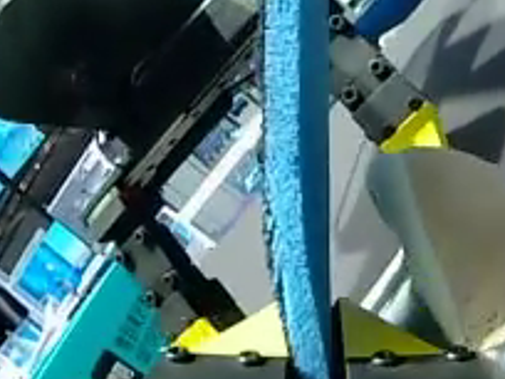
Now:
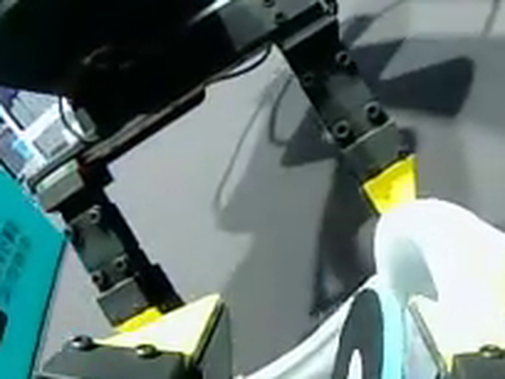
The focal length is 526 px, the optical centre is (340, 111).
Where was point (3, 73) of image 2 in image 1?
[5, 106]
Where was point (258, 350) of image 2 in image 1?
hidden
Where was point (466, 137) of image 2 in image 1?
out of view
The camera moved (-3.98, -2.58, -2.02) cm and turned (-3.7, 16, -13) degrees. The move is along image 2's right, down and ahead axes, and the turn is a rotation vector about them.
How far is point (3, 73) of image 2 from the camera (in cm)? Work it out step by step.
Same point in image 1: (5, 106)
Lens distortion: too large to triangulate
Depth by eye ≈ 12.4 cm
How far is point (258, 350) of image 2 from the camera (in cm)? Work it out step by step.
Same point in image 1: hidden, so can't triangulate
Depth by eye ≈ 28.9 cm
